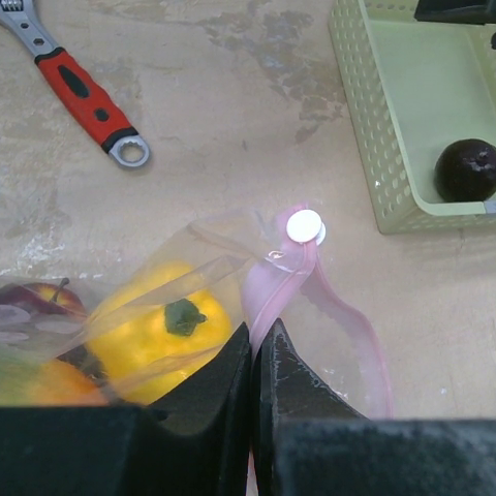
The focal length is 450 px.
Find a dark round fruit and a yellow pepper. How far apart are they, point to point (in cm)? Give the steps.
Dark round fruit: at (470, 167), depth ≈ 41.9 cm
Yellow pepper: at (184, 328), depth ≈ 23.5 cm
Offset across the image ≈ 25.8 cm
Depth offset = 41.9 - 23.5 = 18.4 cm
Distance = √(offset across the image² + depth offset²) = √(25.8² + 18.4²) = 31.7 cm
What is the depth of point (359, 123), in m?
0.449
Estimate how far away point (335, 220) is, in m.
0.426
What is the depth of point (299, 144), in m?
0.444
